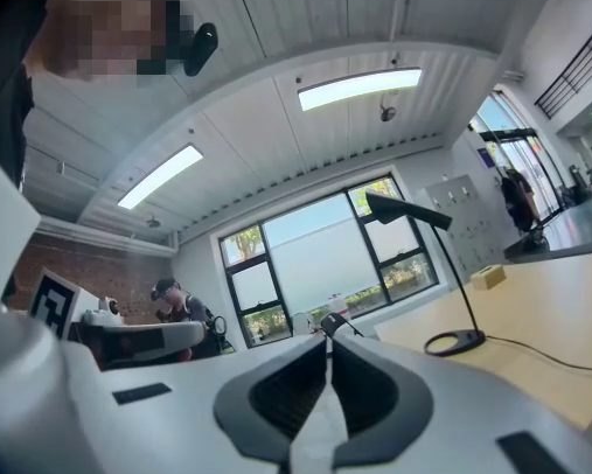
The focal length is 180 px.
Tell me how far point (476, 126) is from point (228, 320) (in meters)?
6.559

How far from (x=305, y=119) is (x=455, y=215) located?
227.5cm

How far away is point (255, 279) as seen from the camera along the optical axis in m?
3.119

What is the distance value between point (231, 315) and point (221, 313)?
184 mm

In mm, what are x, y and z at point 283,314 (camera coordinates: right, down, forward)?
(-242, 1297, 2855)

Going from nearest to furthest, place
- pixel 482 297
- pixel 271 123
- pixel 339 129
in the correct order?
pixel 482 297, pixel 271 123, pixel 339 129

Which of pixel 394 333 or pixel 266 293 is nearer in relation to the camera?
pixel 394 333

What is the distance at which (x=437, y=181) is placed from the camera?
2392 millimetres

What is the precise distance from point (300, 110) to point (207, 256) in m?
2.776

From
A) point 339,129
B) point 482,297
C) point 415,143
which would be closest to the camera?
point 482,297

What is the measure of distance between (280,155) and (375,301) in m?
2.607

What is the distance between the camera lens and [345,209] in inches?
118.78

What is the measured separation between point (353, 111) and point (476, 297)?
2.245 metres

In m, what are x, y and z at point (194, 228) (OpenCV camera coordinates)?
(-1.923, -0.178, 3.242)

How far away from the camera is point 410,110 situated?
188.1 cm

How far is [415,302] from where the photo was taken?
2.168m

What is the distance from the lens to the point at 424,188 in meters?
1.986

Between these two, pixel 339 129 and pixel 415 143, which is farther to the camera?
pixel 415 143

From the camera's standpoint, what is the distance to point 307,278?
2904 mm

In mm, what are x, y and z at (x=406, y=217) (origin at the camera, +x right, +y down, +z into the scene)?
(1896, -358, 2690)

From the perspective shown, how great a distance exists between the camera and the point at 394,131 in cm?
227.2

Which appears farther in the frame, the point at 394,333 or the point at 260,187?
the point at 260,187

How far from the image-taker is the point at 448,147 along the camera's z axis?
2.399m
